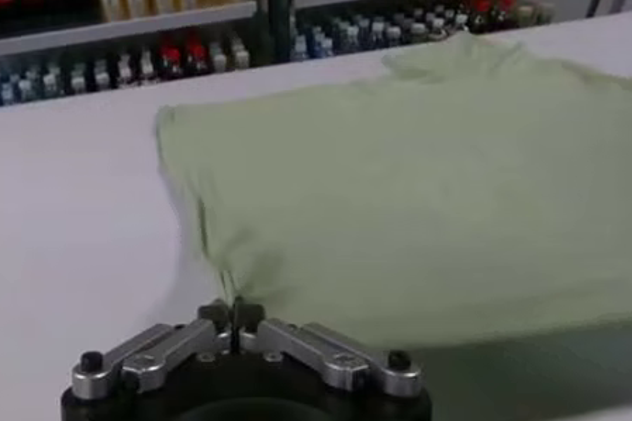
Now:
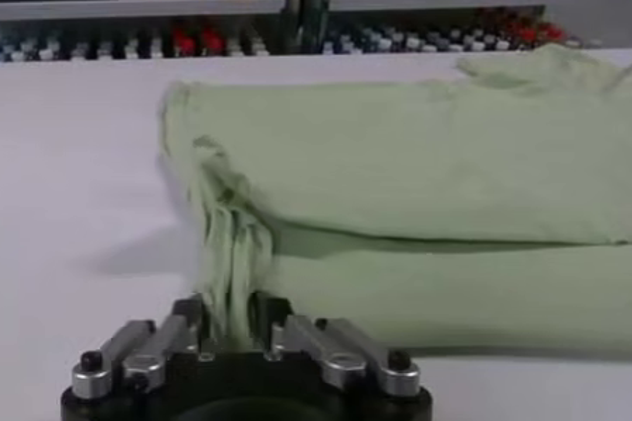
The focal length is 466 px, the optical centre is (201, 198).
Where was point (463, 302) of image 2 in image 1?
[348, 238]
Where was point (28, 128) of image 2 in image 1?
[56, 155]
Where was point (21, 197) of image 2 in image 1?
[61, 206]
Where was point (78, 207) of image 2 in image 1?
[100, 208]
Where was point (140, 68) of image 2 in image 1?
[132, 95]
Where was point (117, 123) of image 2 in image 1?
[120, 143]
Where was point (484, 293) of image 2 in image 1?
[364, 232]
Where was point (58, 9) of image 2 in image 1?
[55, 38]
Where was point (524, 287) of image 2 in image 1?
[392, 226]
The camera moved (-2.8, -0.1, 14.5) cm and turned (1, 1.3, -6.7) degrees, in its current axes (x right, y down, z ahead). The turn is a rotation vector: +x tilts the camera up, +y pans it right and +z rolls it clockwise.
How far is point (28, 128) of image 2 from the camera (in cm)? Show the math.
In image 1: (56, 155)
Lens distortion: small
With the camera's turn undone = (56, 155) rotated by (-1, -1.3, 6.7) degrees = (50, 146)
Disparity in x = 50 - 28 = 22 px
Pixels from centre = 50 - 201 = -151 px
Depth = (focal length * move right - pixels from centre * move ahead) / disparity = (466 * (-2.8) - (-151) * 14.5) / 22 = (-1304.8 - (-2189.5)) / 22 = 884.7 / 22 = 40.2 cm
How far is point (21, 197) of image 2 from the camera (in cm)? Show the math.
In image 1: (61, 206)
Lens distortion: small
With the camera's turn undone = (61, 206) rotated by (-1, -1.3, 6.7) degrees = (49, 197)
Disparity in x = 49 - 21 = 28 px
Pixels from centre = 49 - 201 = -152 px
Depth = (focal length * move right - pixels from centre * move ahead) / disparity = (466 * (-2.8) - (-152) * 14.5) / 28 = (-1304.8 - (-2204)) / 28 = 899.2 / 28 = 32.1 cm
